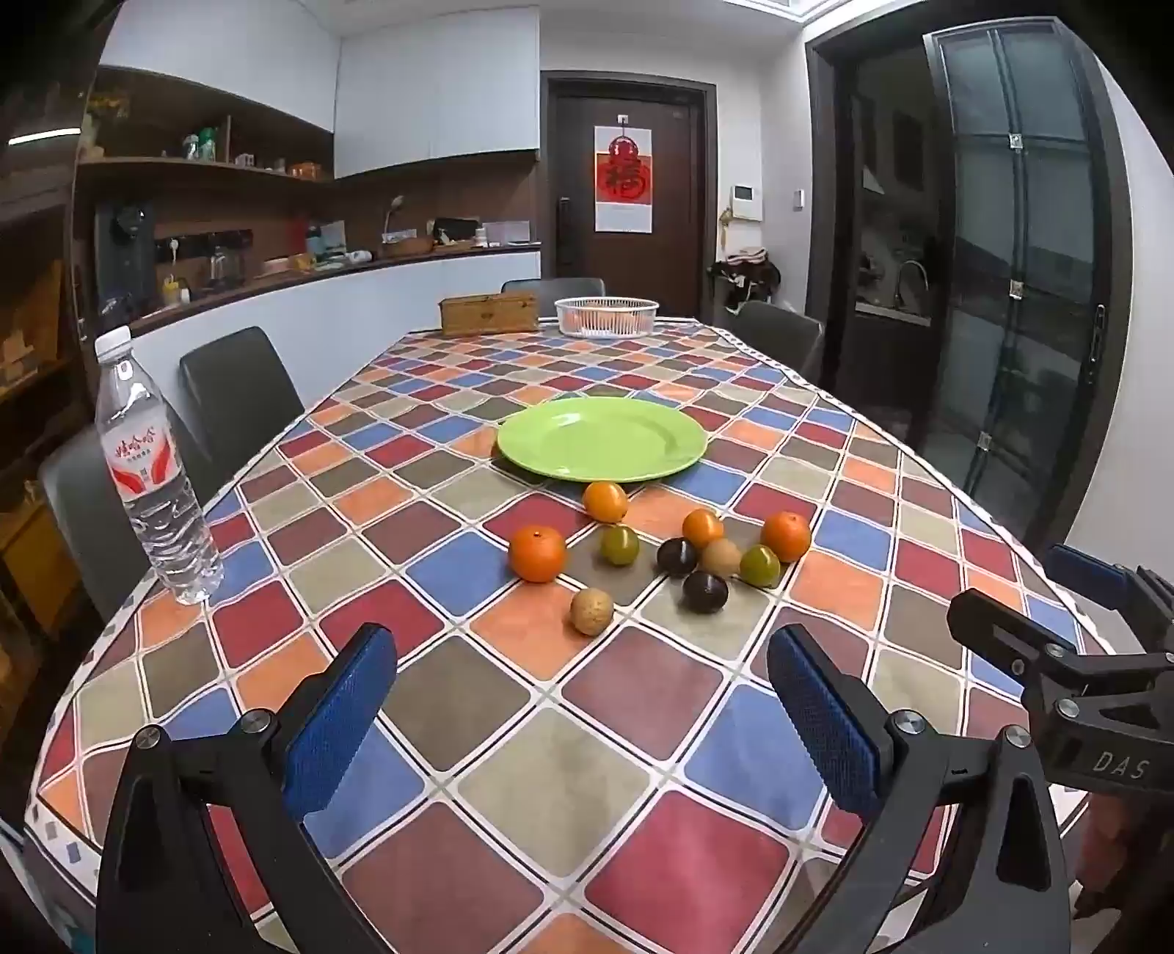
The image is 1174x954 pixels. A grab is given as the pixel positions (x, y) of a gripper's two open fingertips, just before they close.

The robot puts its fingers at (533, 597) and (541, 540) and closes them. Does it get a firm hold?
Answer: Yes

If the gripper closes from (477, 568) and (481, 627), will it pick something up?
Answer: No

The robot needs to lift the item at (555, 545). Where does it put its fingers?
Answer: [[488, 573], [587, 570]]

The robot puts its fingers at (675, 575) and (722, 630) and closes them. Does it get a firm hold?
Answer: No

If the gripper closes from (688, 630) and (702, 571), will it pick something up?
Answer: No

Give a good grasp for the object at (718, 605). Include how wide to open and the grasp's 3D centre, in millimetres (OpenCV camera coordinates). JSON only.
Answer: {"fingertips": [[652, 587], [756, 608]], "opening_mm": 71, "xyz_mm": [79, 64, 280]}

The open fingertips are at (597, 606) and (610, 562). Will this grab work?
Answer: No

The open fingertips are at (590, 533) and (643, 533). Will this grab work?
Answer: No

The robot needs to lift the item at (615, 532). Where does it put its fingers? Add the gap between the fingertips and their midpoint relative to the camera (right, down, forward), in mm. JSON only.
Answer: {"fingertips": [[591, 556], [647, 556]], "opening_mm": 41, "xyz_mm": [27, 41, 319]}

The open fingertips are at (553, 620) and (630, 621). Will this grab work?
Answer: Yes

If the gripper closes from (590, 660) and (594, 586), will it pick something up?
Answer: Yes

